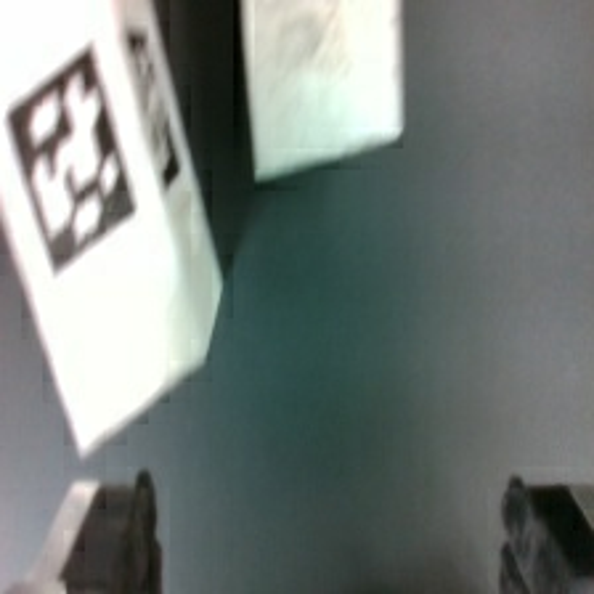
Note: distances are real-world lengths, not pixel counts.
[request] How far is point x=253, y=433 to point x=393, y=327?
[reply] about 0.047 m
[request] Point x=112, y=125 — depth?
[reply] about 0.083 m
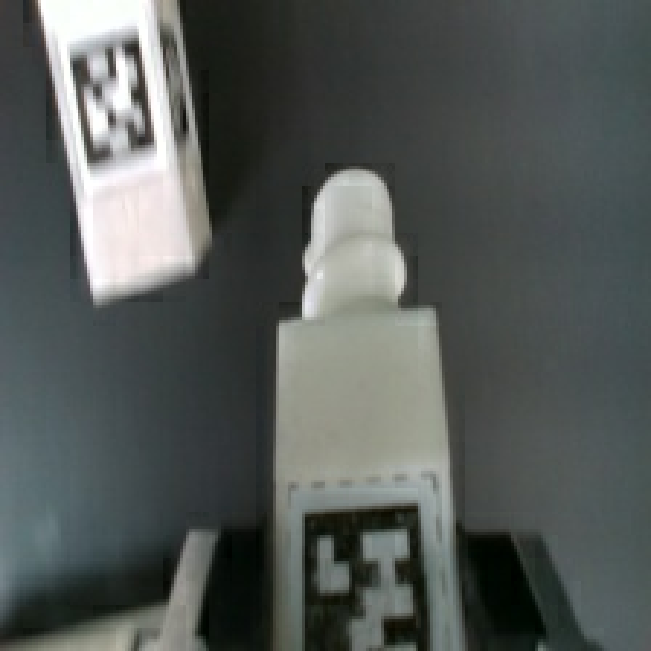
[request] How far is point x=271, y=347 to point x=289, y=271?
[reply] about 0.018 m
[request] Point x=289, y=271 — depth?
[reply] about 0.171 m
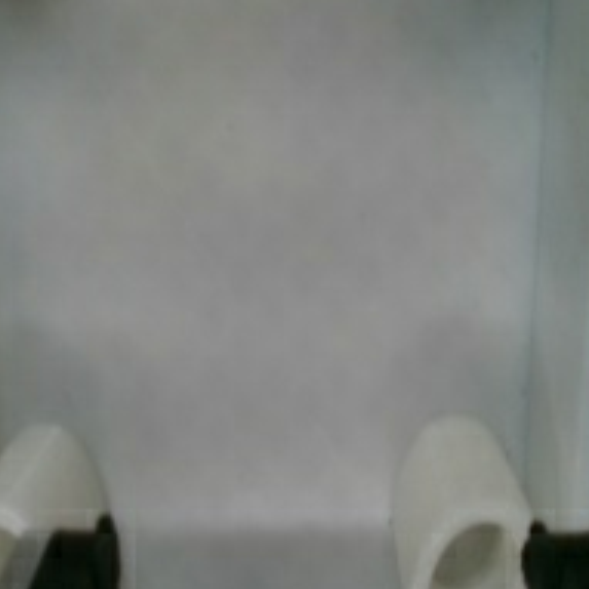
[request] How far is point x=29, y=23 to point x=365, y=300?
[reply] about 0.095 m
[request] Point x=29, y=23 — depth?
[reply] about 0.123 m
